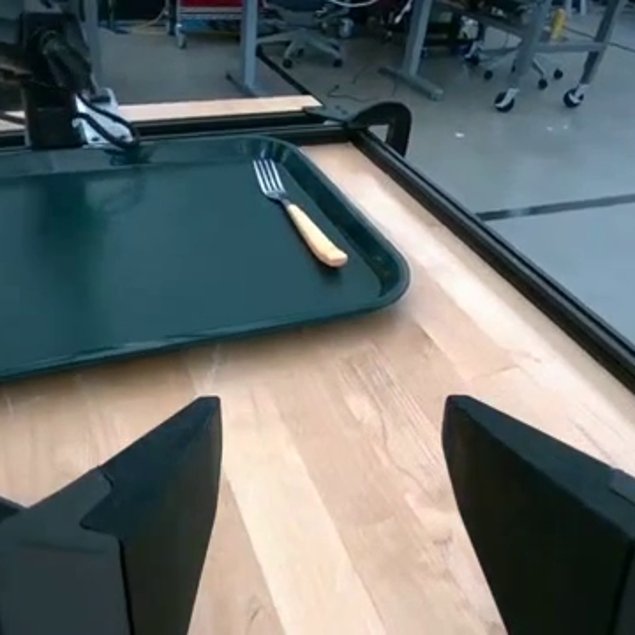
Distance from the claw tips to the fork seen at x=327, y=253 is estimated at 388 millimetres.
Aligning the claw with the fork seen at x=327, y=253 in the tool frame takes 32 millimetres to the right and 63 millimetres down.
